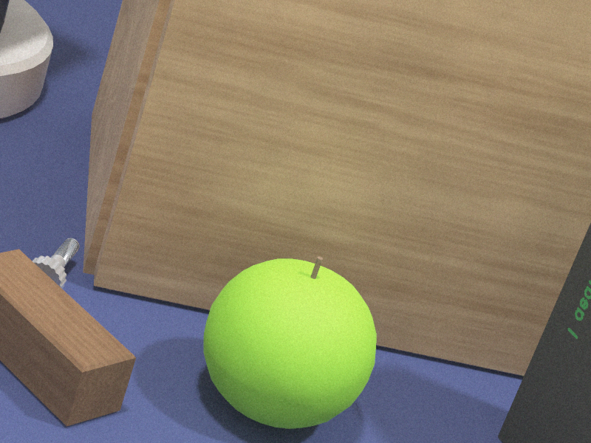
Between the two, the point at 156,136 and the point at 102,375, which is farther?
the point at 156,136

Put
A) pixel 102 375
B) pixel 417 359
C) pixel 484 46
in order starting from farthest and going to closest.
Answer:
pixel 417 359 → pixel 484 46 → pixel 102 375

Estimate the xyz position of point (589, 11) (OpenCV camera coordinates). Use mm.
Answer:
(131, -94, 785)

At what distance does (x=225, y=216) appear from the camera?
824 millimetres

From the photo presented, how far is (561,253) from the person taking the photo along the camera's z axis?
84.8 cm

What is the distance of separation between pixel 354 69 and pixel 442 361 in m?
0.17

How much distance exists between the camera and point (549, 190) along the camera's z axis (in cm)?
83.0

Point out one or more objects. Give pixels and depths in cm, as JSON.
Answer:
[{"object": "block", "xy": [58, 345], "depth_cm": 73.7}]

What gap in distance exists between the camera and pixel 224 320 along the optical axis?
760 mm

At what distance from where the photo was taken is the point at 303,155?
0.81 metres

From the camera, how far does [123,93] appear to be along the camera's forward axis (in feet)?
2.78

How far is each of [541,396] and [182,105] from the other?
0.21 m

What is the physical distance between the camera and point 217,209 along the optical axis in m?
0.82

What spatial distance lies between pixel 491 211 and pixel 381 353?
92 mm

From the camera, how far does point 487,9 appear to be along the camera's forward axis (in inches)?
30.74

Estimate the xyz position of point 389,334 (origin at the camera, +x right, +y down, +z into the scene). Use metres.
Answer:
(0.046, 0.056, 0.865)

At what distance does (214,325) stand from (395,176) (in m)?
0.12

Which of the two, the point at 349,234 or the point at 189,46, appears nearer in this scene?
the point at 189,46
